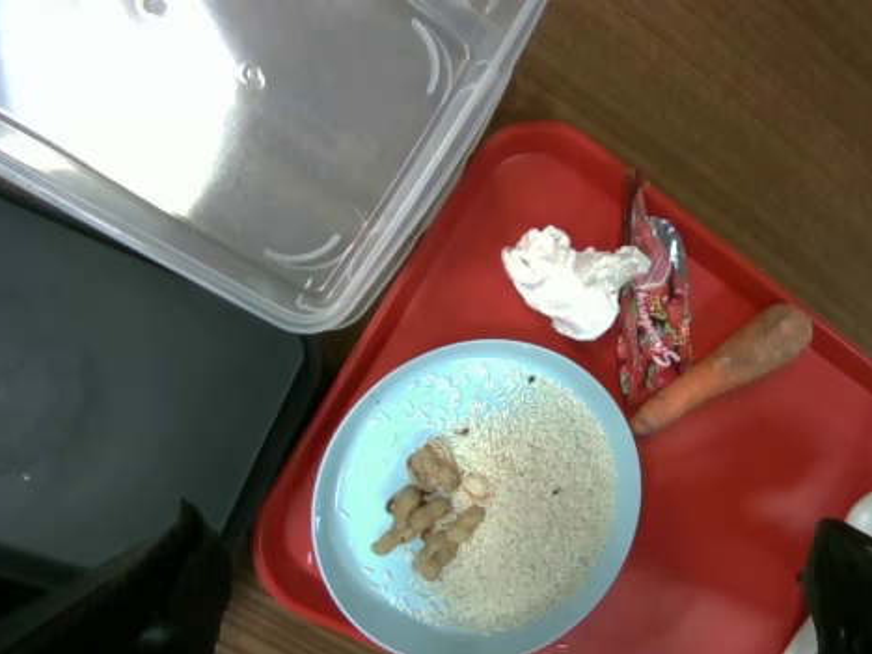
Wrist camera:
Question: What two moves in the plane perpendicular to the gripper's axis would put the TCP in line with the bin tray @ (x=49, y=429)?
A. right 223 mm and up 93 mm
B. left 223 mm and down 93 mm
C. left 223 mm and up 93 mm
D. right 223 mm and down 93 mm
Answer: B

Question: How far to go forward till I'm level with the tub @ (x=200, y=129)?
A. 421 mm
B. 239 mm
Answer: B

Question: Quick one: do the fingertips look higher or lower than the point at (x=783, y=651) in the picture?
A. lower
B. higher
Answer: B

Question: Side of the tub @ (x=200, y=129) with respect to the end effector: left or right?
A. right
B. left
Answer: B

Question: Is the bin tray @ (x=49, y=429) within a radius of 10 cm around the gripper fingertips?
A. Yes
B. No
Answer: B

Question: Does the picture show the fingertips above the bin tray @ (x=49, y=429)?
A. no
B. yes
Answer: A

